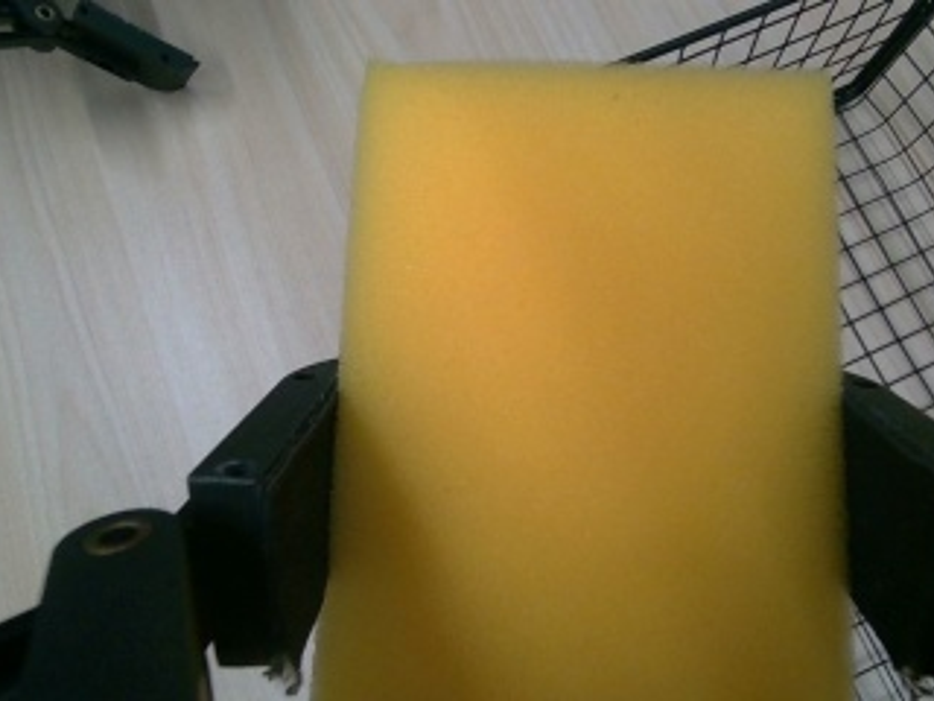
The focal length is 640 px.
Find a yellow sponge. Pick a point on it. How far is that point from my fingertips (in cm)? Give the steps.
Where the fingertips would meet: pixel (560, 387), depth ≈ 11.2 cm
Yellow sponge: pixel (591, 381), depth ≈ 8.2 cm
Forward = object depth − fingertip depth = 8.2 − 11.2 = -3.0 cm
Right of the fingertips ≈ 0.2 cm
Down from the fingertips ≈ -0.3 cm
Total distance = √(forward² + right² + down²) = √((-3.0)² + 0.2² + (-0.3)²) = 3.0 cm
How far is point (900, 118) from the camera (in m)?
0.255
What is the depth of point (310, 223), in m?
0.246
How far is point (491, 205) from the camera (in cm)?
8.5
